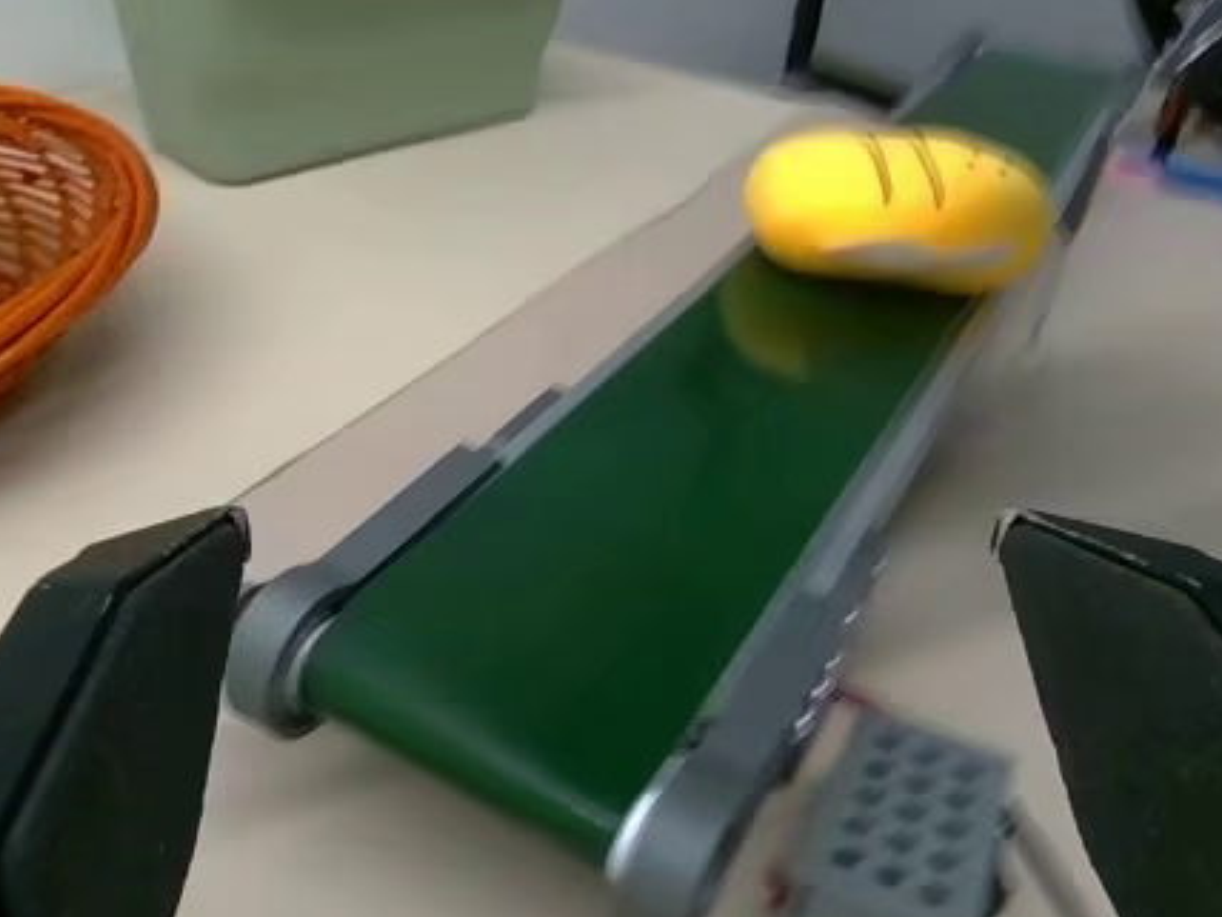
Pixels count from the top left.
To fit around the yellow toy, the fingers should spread 0.05 m.
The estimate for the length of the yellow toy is 0.10 m.
